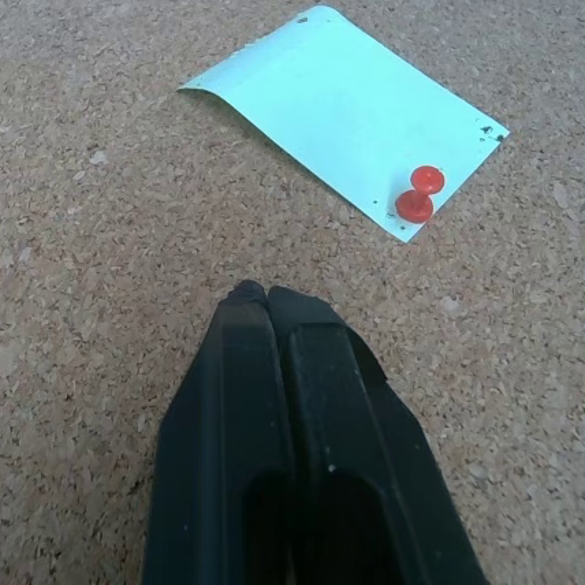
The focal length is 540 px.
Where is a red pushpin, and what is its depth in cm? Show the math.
Location: (418, 196)
Edge pixels: (407, 221), (434, 167)
Apparent size = √((434 − 407)² + (221 − 167)²) = 60 px
Physical size ≈ 1.3 cm
Depth = focal length × physical size ÷ apparent size = 540 × 1.3 ÷ 60 = 11.7 cm
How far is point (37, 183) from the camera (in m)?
0.124
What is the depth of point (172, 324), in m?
0.104
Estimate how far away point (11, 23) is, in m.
0.160
